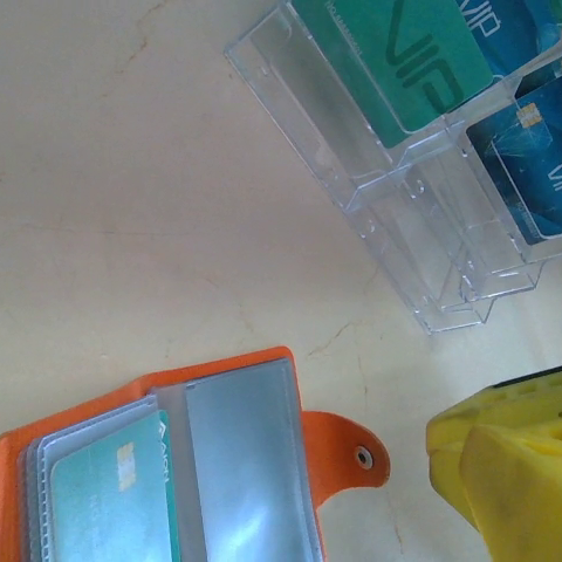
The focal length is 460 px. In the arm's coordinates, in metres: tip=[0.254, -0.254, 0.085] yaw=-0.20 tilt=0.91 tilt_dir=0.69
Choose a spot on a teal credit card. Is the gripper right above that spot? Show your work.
Teal credit card: pixel (406, 57)
Going straight down, the gripper lands at: (138, 435)
Offset right in the image ≈ 0.116 m
Offset up in the image ≈ 0.155 m
Image right, in the arm's axes = (cos(yaw), sin(yaw)) = (cos(-0.20), sin(-0.20)) = (0.980, -0.199)
Image up, in the arm's axes = (-sin(yaw), cos(yaw)) = (0.199, 0.980)
Move = offset right × image right + offset up × image up = 0.116 × (0.980, -0.199) + 0.155 × (0.199, 0.980) = (0.145, 0.129) m
Target = tip + move = (0.254, -0.254) + (0.145, 0.129) = (0.399, -0.125) m
Distance to move = √(0.145² + 0.129²) = 0.194 m
Lined up (within 0.02 m)? 0.194 ≥ 0.02, so no
